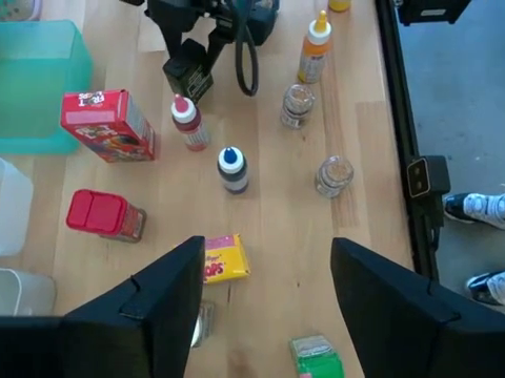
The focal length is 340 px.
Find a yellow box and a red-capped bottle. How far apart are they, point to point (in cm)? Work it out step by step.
Yellow box: at (226, 263), depth ~ 32.0 cm
Red-capped bottle: at (186, 116), depth ~ 39.8 cm
Gap across the image ~ 16.3 cm
Depth gap = 39.8 - 32.0 = 7.8 cm
Straight-line distance = sqrt(gap across the image**2 + depth gap**2) = sqrt(16.3**2 + 7.8**2) = 18.1 cm
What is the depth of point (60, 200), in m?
0.482
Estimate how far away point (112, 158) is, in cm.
47.4
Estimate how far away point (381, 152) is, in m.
0.469
